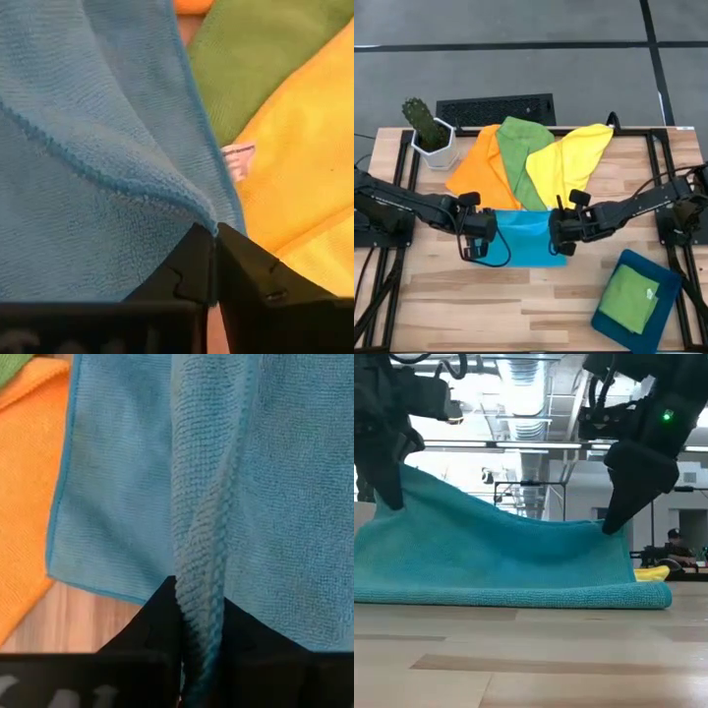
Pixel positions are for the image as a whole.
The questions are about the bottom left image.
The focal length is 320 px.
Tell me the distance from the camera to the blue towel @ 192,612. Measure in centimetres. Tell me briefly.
About 8.3 cm from the camera.
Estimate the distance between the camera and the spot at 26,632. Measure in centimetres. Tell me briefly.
Depth: 21.2 cm.
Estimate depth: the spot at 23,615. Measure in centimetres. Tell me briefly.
It's roughly 20.9 cm from the lens.
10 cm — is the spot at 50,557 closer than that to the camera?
No
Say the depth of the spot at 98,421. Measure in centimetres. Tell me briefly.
Its depth is about 19.5 cm.
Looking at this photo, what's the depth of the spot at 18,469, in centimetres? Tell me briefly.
About 20.1 cm.
